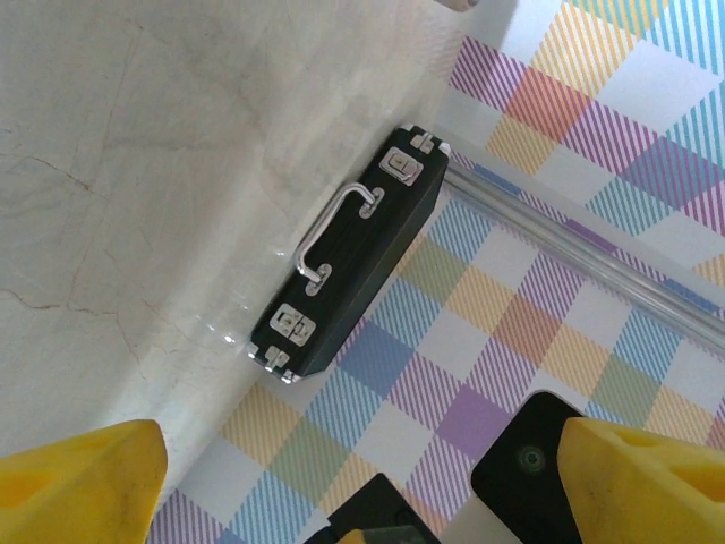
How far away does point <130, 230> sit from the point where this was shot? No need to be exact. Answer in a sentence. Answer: The depth is 19 cm.
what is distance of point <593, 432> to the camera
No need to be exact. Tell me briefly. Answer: About 8 cm from the camera.
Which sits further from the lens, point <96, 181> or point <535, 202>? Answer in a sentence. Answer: Point <535, 202> is farther.
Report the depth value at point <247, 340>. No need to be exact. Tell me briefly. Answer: Around 45 cm.
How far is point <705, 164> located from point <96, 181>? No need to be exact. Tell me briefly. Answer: Best guess: 62 cm.
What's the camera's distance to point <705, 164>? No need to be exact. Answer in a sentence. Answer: I'd estimate 51 cm.
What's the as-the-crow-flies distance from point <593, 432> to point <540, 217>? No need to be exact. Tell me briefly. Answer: Around 73 cm.
